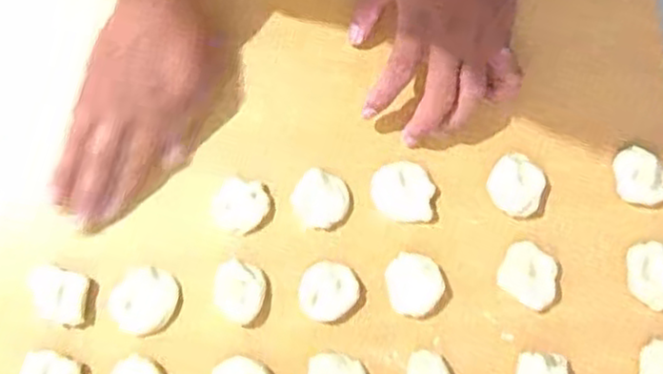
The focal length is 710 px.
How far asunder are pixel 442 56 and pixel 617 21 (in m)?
0.15

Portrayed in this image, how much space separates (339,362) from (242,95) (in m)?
0.20

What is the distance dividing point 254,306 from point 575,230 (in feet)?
0.77

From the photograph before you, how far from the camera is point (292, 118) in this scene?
0.53 meters

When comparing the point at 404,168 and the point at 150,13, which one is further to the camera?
the point at 404,168

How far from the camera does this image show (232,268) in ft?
1.66

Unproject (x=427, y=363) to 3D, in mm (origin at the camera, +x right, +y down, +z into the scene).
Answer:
(63, 117, 508)

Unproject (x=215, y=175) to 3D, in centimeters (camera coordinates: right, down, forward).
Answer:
(-8.6, -1.0, 51.8)

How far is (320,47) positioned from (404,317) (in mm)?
207

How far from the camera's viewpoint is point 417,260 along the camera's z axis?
516 millimetres

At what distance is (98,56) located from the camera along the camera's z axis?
487 millimetres

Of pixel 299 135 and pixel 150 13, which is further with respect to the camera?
pixel 299 135

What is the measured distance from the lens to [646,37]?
545mm

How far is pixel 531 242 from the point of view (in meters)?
0.52

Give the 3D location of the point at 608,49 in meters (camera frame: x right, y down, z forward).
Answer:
(0.209, -0.107, 0.549)

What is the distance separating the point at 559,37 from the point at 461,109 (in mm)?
121

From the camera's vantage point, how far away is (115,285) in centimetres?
50.3

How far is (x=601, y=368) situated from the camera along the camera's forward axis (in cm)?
51.8

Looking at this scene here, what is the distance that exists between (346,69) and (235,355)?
222mm

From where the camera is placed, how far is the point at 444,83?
0.50m
